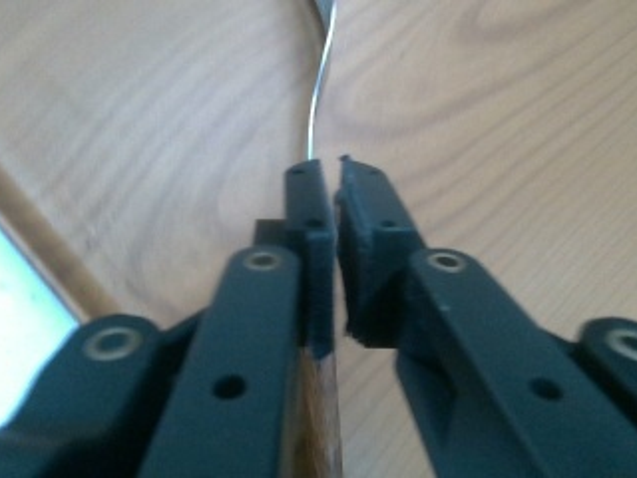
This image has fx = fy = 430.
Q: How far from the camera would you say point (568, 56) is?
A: 18.0 cm.
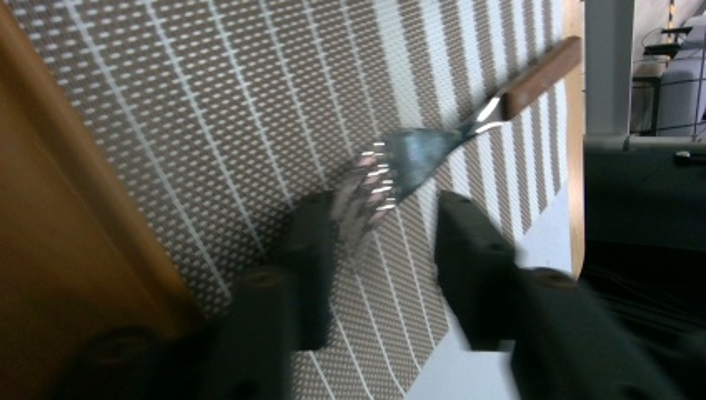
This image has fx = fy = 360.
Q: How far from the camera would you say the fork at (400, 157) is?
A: 12.2 cm.
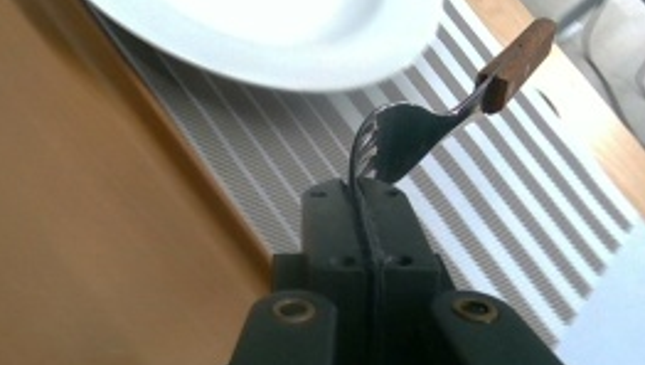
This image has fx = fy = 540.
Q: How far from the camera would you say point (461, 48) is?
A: 31.8 cm.
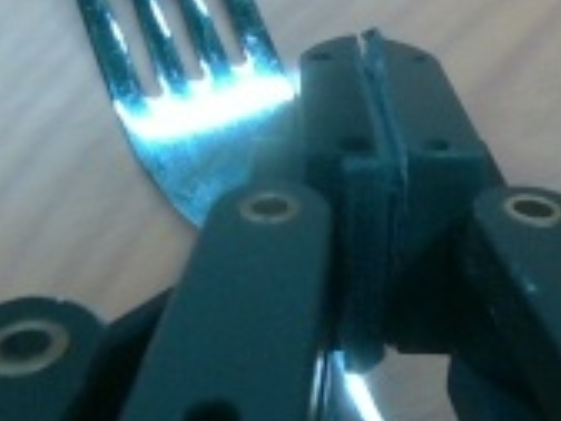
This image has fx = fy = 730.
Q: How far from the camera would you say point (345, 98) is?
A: 9.1 cm.
